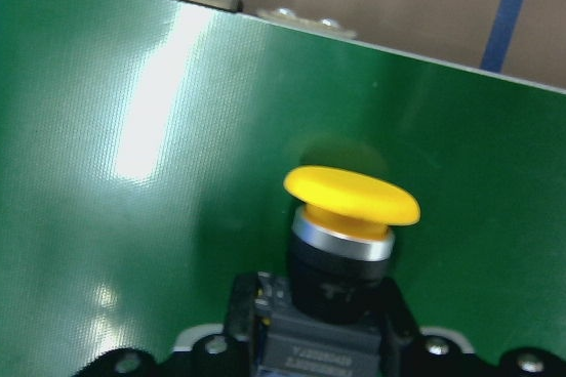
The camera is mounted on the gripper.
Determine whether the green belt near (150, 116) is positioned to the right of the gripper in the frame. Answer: No.
